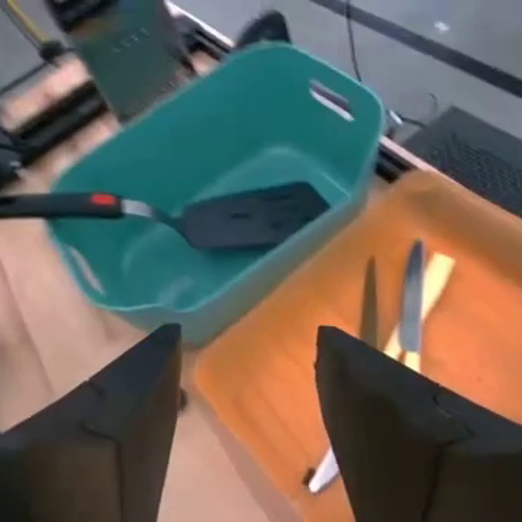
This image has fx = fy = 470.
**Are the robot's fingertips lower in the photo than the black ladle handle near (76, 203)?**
yes

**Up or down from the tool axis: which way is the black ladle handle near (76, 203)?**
down

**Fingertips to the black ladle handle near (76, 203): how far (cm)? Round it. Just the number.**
33

